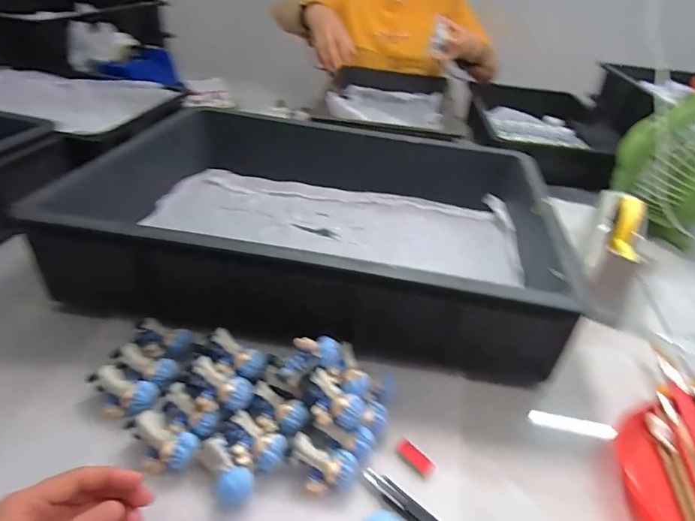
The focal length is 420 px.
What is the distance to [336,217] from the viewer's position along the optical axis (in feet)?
2.350

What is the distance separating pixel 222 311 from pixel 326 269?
0.167 meters

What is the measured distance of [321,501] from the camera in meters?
0.352

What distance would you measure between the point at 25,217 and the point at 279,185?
1.316 ft

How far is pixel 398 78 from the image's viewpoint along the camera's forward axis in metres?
1.170

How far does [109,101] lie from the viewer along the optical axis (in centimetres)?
94.4

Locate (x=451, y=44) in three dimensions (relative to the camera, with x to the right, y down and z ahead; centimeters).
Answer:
(25.5, -52.8, 102.1)

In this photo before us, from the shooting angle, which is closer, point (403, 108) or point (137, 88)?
point (137, 88)

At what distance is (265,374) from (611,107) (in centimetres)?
113.1

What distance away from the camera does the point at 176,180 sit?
2.359 feet

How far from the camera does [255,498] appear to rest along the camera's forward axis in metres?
0.355

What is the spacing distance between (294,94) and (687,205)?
114.7cm

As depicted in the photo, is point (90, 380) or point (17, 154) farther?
point (17, 154)

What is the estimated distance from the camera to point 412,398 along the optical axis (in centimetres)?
43.3

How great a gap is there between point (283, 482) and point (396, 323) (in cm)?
18.2

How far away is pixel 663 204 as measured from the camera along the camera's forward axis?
2.118ft

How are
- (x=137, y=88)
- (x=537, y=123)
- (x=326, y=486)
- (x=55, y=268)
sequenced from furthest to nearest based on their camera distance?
(x=537, y=123)
(x=137, y=88)
(x=55, y=268)
(x=326, y=486)

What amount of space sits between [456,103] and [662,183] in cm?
58.2

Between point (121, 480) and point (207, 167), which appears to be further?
point (207, 167)

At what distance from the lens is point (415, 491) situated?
14.22 inches

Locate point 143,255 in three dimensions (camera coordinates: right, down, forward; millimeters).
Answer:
(-207, -5, 451)

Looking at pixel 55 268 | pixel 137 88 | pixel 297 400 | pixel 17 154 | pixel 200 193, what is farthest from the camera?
pixel 137 88

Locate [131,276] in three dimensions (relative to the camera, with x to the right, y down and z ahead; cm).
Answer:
(-23.6, 1.8, 48.9)
